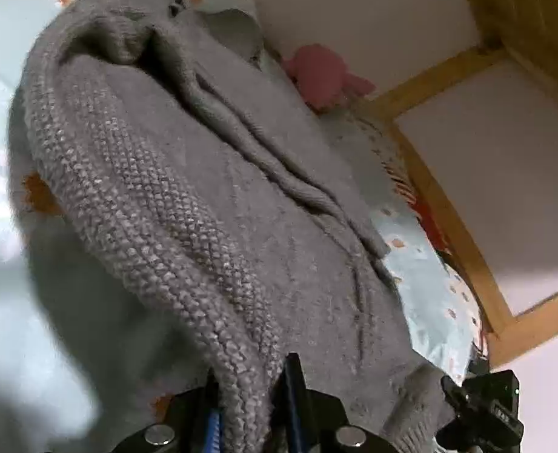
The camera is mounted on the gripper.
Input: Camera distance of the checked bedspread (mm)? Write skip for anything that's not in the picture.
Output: skip
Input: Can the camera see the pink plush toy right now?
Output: yep
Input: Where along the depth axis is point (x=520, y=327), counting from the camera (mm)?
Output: 864 mm
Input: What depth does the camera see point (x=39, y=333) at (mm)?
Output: 103 mm
